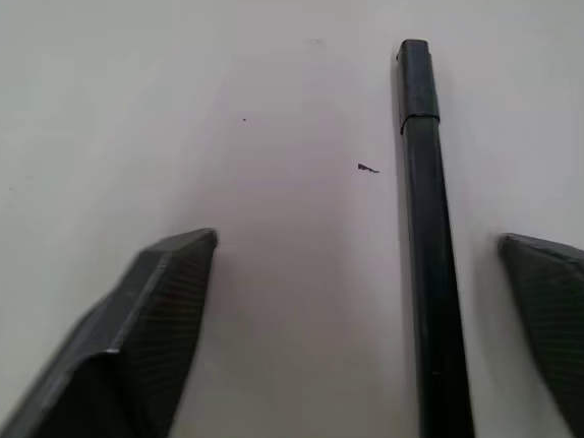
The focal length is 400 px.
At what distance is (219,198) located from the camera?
4.65 inches

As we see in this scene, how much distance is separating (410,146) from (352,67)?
1.68 inches

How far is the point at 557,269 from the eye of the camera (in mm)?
75

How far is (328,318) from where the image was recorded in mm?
99

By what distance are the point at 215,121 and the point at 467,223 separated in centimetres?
8.4

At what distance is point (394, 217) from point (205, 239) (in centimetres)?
5.3

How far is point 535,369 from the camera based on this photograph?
91mm

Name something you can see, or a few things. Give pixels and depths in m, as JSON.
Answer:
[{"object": "cap", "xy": [416, 77], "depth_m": 0.123}, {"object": "marker", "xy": [429, 275], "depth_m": 0.095}]

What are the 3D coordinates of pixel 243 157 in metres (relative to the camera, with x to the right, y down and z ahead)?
(-0.015, -0.019, 0.125)

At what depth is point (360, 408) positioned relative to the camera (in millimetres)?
89

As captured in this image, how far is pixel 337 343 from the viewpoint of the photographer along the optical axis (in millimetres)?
96

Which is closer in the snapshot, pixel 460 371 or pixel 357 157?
pixel 460 371

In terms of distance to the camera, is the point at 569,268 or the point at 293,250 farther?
the point at 293,250

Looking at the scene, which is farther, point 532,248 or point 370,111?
point 370,111

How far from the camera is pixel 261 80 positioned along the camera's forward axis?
0.139 metres

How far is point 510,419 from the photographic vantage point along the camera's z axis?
0.086m

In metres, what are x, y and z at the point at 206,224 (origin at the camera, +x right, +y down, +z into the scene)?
(-0.024, 0.001, 0.114)

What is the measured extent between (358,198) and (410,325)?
38 millimetres
